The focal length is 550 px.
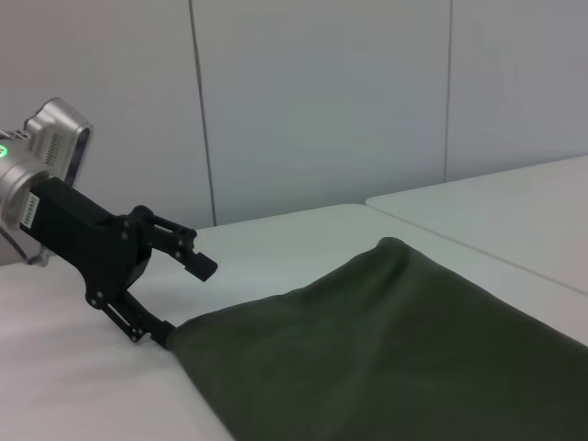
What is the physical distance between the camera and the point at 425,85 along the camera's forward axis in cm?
87.6

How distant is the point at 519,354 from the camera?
1.320ft

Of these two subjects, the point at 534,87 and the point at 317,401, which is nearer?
the point at 317,401

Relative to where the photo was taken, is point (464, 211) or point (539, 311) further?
point (464, 211)

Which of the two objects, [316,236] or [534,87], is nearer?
[316,236]

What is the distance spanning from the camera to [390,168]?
2.937 ft

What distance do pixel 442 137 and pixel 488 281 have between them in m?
0.437

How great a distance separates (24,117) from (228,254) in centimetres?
29.7

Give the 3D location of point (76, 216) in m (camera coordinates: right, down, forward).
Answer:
(-0.167, -0.004, 0.419)

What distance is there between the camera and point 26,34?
0.651 meters

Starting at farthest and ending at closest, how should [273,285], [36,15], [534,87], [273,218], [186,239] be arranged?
[534,87]
[273,218]
[36,15]
[273,285]
[186,239]

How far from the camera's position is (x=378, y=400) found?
353mm

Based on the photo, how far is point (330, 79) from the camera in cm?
81.1

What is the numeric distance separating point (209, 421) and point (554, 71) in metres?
0.873

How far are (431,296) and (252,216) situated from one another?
393 millimetres

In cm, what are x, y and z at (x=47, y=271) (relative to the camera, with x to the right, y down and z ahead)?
(-27.6, 5.4, 61.3)

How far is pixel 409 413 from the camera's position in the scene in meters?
0.339

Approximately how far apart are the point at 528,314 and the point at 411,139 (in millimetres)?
480

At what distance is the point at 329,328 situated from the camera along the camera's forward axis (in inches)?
16.96

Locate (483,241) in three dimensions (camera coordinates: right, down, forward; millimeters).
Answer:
(210, 22, 640)

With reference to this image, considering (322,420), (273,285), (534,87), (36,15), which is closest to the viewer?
(322,420)

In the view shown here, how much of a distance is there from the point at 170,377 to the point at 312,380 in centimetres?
10.5

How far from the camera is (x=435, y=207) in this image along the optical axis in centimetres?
78.4
